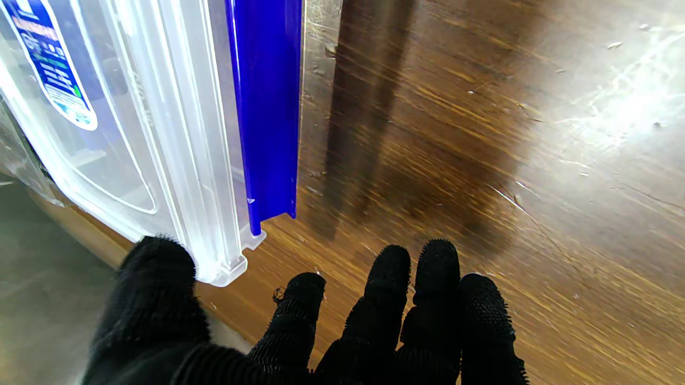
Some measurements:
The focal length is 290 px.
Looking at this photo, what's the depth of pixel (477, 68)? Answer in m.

0.101

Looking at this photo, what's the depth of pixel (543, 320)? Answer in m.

0.146

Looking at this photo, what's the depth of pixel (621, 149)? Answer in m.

0.095

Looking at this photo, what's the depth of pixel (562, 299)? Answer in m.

0.134

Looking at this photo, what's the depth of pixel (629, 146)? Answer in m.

0.093

